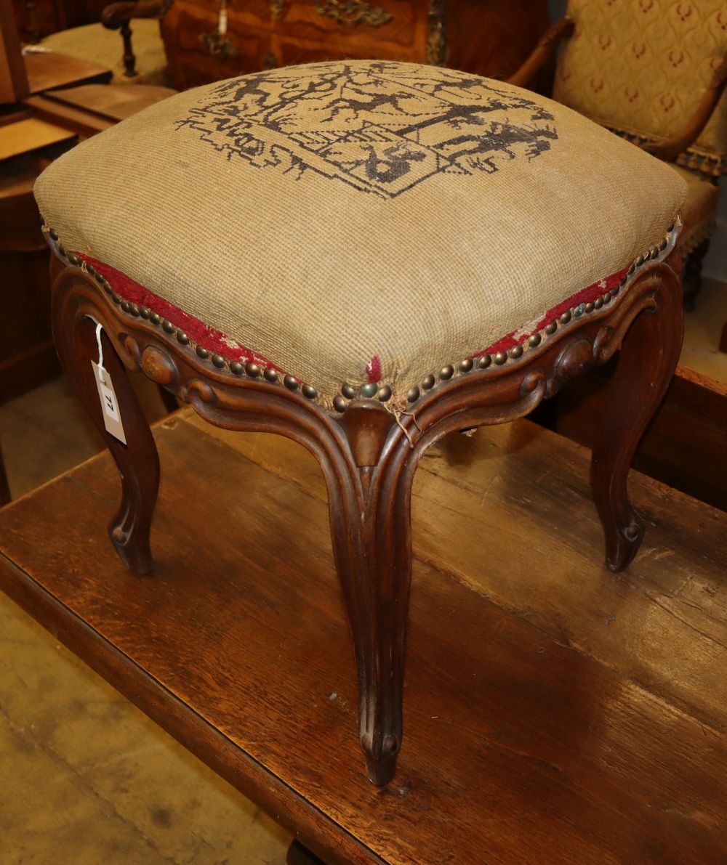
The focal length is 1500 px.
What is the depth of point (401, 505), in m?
1.251
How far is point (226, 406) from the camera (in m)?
1.325
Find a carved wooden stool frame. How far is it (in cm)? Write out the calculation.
Position in the image: (377, 439)
Endpoints: (109, 447), (645, 425)
Size in the image = sqrt((645 - 109)^2 + (447 - 425)^2) = 536 px
Physical size ≈ 47.9 cm
Depth = focal length * physical size / size in the image = 1500 * 47.9 / 536 = 134.0 cm
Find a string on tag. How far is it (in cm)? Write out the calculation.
Position in the image: (99, 350)
Endpoints: (98, 322), (101, 380)
Size in the image = sqrt((101 - 98)^2 + (380 - 322)^2) = 58 px
Physical size ≈ 5.7 cm
Depth = focal length * physical size / size in the image = 1500 * 5.7 / 58 = 147.4 cm
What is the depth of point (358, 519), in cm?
125.1
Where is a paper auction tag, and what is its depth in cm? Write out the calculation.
Position in the image: (108, 403)
Endpoints: (92, 361), (123, 444)
Size in the image = sqrt((123 - 92)^2 + (444 - 361)^2) = 89 px
Physical size ≈ 9.0 cm
Depth = focal length * physical size / size in the image = 1500 * 9.0 / 89 = 151.7 cm
